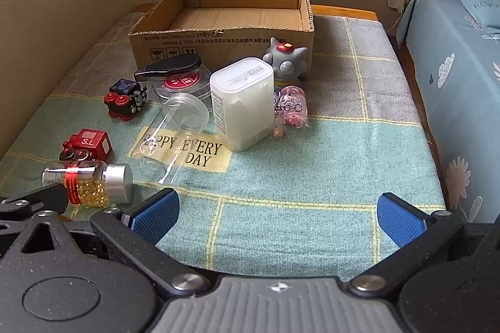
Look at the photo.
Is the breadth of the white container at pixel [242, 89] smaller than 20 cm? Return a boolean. True
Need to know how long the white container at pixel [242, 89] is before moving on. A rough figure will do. Roughly 9 cm
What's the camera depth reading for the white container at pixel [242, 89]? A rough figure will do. Roughly 29 cm
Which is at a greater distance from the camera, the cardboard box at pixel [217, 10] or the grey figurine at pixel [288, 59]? The cardboard box
